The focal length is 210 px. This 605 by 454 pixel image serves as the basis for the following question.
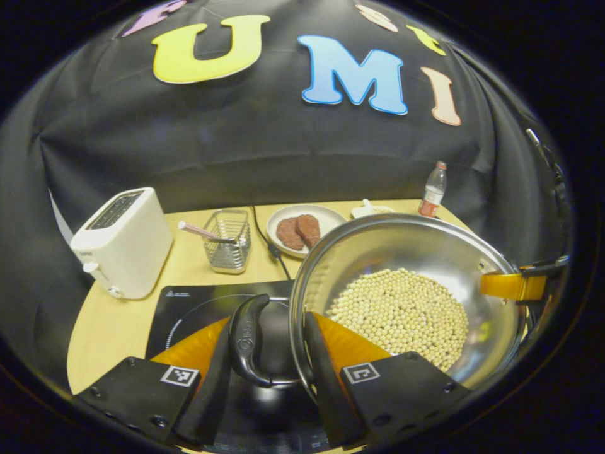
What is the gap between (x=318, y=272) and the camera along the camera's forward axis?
0.19 meters

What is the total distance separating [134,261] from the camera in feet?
0.89

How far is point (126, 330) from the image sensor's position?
8.82 inches

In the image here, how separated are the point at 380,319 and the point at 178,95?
663mm

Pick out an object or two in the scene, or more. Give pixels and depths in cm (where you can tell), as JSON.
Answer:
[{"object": "steel pot", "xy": [431, 252], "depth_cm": 24.4}, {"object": "power cord", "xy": [270, 245]}, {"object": "white toaster", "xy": [122, 243], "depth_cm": 24.1}, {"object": "black induction cooktop", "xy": [185, 306], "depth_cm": 26.1}, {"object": "wire basket", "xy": [228, 247]}]

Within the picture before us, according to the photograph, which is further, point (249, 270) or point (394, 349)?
point (249, 270)

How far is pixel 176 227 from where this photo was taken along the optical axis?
516 mm

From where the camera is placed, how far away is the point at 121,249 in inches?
9.31

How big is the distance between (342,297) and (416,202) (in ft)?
2.30

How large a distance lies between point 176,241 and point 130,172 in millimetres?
296

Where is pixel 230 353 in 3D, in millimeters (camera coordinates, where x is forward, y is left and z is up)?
(93, 39, -86)

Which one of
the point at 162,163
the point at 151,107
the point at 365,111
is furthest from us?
the point at 365,111

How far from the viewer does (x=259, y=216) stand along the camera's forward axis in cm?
59.3

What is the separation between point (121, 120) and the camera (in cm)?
30.9

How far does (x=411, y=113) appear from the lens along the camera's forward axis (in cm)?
52.0

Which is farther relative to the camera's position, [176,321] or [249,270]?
[249,270]

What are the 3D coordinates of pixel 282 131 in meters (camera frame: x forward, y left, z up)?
(0.507, 0.047, 0.305)

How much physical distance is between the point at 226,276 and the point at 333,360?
0.36 m
